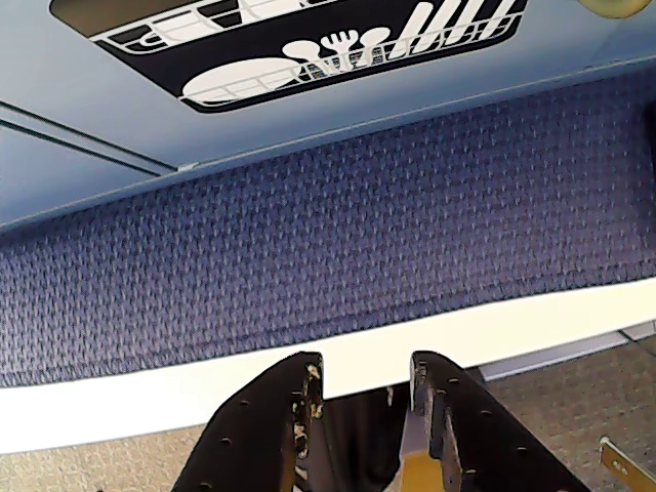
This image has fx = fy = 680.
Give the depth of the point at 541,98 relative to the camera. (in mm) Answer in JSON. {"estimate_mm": 324}
